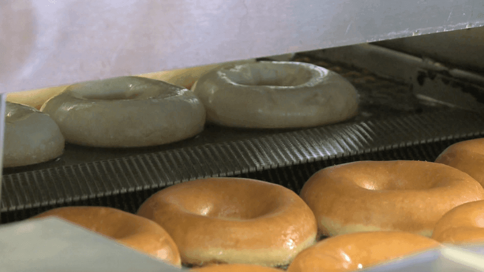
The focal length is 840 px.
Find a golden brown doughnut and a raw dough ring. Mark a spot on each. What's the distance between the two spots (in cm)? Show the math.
Golden brown doughnut: pixel (233, 221), depth ≈ 37.6 cm
Raw dough ring: pixel (276, 96), depth ≈ 53.6 cm
Difference in the image plane ≈ 6.9 cm
Depth difference = 53.6 − 37.6 = 16.0 cm
Distance = √(difference in the image plane² + depth difference²) = √(6.9² + 16.0²) = 17.4 cm
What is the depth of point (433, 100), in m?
0.556
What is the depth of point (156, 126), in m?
0.494
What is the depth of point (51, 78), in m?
0.290
